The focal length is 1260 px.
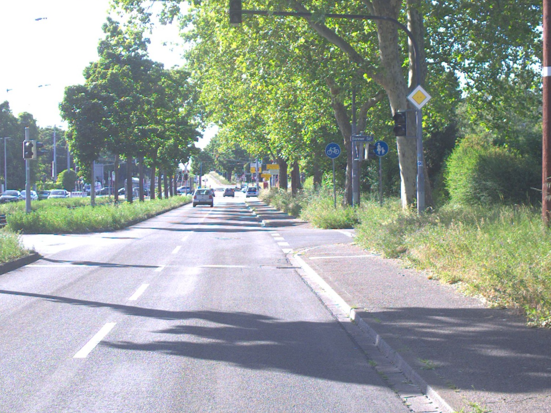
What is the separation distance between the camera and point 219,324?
13.8m

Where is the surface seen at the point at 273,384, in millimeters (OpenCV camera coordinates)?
(-15, 1356, 9670)

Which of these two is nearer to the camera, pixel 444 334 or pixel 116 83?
pixel 444 334

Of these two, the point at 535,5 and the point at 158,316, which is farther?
the point at 535,5

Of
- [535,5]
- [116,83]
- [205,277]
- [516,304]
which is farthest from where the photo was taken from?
[116,83]

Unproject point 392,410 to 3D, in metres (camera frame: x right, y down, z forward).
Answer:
(0.80, 1.39, 8.66)

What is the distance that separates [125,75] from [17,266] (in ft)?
120

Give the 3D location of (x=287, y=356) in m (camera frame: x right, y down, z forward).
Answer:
(0.10, 1.33, 11.32)

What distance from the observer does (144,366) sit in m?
10.5

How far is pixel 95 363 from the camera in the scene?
10.7 metres

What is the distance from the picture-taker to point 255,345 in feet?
40.0

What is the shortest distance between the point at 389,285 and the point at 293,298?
5.24 feet

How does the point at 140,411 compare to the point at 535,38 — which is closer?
the point at 140,411

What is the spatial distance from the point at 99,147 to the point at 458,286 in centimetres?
3365

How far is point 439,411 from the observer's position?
8.66m

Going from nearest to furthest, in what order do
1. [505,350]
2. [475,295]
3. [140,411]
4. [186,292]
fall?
[140,411], [505,350], [475,295], [186,292]

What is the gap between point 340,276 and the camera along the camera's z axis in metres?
19.7

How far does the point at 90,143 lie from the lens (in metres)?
49.5

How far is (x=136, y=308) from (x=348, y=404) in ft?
23.1

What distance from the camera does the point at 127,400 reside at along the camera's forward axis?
8961 mm

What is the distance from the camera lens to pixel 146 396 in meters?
9.08

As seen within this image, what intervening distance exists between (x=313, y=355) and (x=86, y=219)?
3084 centimetres

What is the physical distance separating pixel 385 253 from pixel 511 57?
13.8 metres
